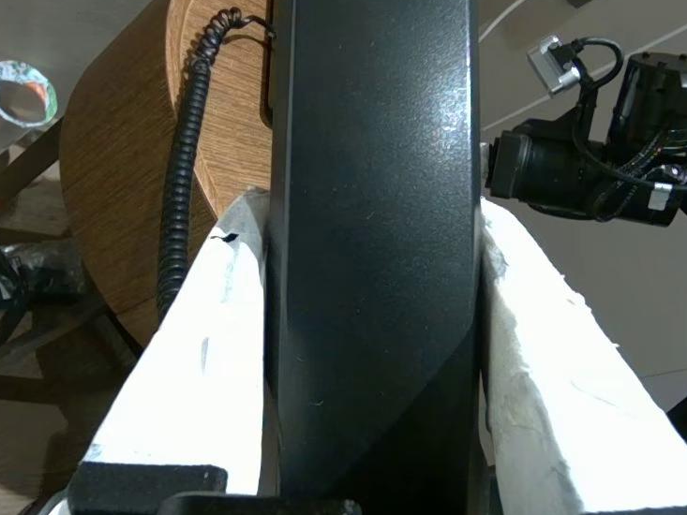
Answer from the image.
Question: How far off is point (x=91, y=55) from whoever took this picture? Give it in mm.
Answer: roughly 799 mm

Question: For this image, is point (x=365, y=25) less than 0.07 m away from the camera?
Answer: no

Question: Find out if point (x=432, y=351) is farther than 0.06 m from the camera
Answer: yes

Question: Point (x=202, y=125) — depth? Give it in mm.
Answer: roughly 412 mm

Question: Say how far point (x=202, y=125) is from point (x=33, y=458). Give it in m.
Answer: roughly 0.663 m

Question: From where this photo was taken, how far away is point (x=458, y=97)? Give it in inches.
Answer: roughly 3.9 in

